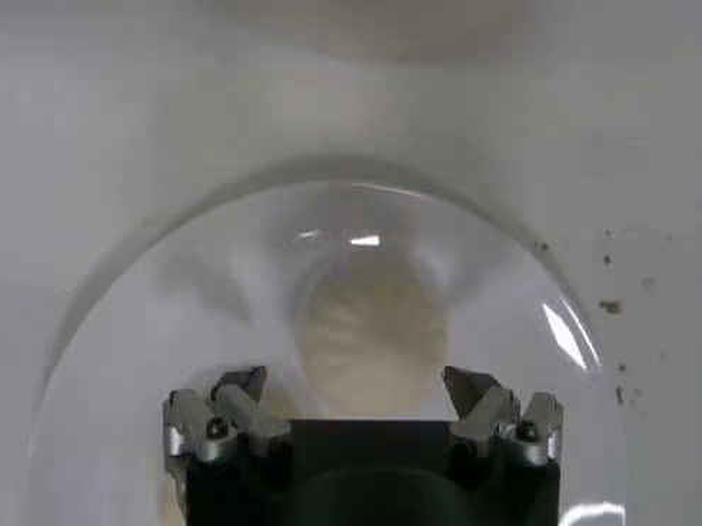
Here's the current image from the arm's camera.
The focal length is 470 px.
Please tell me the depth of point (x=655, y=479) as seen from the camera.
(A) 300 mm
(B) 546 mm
A
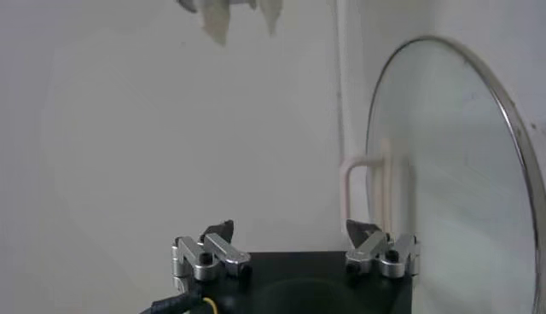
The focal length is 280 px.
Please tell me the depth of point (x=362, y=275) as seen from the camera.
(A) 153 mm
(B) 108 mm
A
